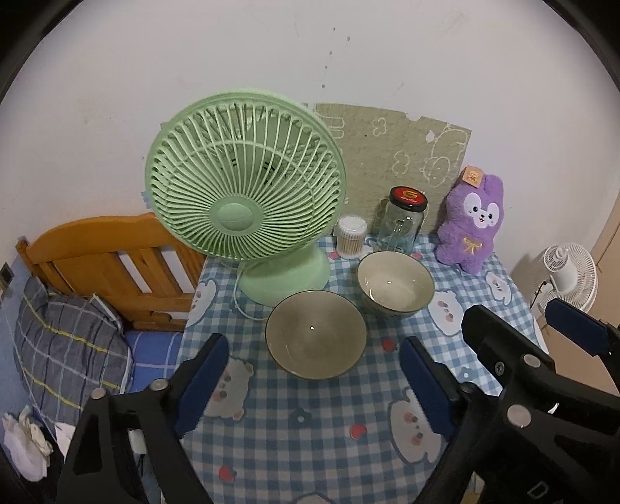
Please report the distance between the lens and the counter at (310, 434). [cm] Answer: 25.3cm
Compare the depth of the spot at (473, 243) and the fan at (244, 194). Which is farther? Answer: The spot at (473, 243)
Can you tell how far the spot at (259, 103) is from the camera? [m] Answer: 0.150m
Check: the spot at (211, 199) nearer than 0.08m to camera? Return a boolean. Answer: False
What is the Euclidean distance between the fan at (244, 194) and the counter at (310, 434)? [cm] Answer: 28.8cm
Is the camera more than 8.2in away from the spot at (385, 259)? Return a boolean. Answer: True
